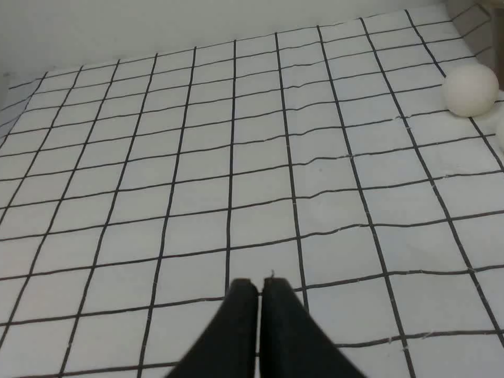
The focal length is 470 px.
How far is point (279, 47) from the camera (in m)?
0.521
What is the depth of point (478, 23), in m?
0.390
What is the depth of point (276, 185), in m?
0.359
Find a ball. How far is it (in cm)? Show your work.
Pixel: (471, 82)
Edges: (467, 64), (474, 115)
Apparent size = √((474 − 467)² + (115 − 64)²) = 51 px
Physical size ≈ 3.9 cm
Depth = focal length × physical size ÷ apparent size = 470 × 3.9 ÷ 51 = 35.9 cm
